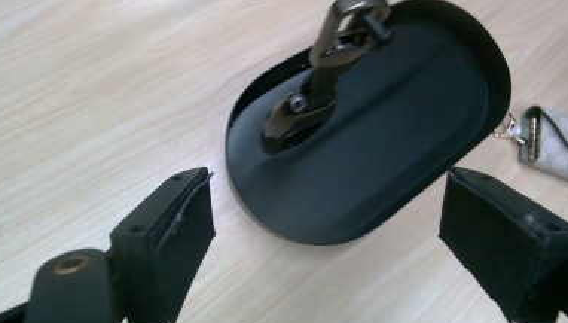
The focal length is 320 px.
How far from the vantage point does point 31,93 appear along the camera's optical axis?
25.7cm

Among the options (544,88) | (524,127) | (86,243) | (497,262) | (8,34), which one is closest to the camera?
(497,262)

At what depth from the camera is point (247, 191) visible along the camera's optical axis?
264 millimetres

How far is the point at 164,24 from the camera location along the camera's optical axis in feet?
0.952

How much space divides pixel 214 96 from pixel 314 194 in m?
0.120

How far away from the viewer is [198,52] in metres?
0.289

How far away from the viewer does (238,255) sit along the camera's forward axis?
0.252 meters

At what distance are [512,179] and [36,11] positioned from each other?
0.457m

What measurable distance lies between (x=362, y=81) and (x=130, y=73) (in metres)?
0.206

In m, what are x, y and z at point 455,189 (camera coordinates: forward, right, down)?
(0.090, 0.049, 0.008)

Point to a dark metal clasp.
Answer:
(338,37)

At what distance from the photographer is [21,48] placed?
0.867 feet

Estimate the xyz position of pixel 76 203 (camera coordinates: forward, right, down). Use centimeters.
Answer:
(24.2, -15.3, 3.1)

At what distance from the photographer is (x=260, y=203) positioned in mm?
263

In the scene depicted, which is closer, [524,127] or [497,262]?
[497,262]

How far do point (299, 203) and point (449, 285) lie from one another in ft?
0.494

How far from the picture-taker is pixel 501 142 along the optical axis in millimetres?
322

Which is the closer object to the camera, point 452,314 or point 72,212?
point 72,212
